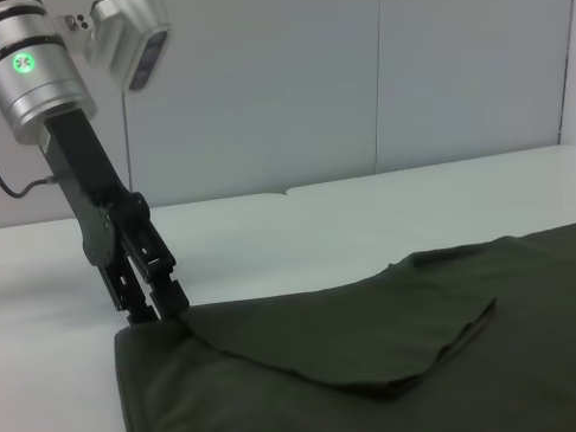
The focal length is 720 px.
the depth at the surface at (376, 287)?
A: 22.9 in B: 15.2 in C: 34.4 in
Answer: A
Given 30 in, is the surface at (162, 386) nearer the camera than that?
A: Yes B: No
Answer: A
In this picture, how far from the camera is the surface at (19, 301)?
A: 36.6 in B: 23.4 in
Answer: B
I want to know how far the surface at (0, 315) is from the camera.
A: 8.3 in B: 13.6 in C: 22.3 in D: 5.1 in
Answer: C
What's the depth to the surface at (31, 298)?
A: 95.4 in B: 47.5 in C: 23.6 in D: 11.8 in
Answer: C
